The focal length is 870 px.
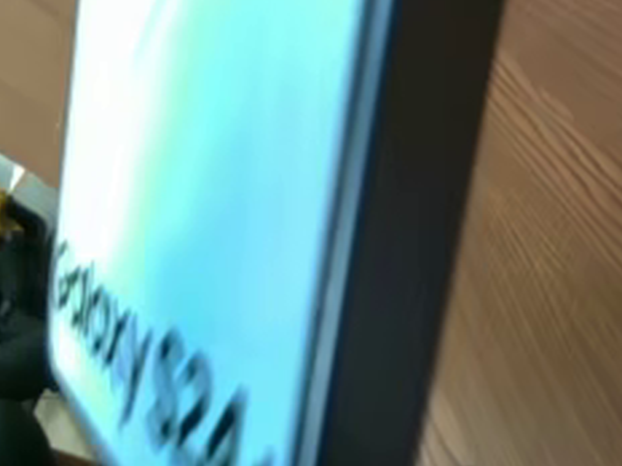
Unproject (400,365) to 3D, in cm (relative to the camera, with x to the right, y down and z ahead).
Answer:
(0.5, 0.8, 5.3)

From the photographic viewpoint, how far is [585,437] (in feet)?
1.444

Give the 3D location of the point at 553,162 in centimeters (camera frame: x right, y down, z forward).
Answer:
(15.6, -4.4, 59.3)

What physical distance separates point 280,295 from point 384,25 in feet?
0.059

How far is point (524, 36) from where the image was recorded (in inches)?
28.19

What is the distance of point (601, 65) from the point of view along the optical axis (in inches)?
24.18

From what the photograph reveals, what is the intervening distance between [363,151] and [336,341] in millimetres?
11

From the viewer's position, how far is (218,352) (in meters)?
0.066

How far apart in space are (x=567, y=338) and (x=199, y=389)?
449 millimetres

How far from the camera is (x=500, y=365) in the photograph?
1.698ft

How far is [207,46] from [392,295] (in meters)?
0.034

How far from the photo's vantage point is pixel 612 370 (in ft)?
1.485

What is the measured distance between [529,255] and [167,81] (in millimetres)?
493

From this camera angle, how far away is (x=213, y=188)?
0.233 ft

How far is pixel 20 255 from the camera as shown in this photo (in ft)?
10.605

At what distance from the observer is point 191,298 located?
7.2 centimetres

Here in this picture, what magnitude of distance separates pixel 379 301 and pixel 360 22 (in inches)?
0.65

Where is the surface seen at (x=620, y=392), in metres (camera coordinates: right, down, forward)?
(0.151, 0.080, 0.440)
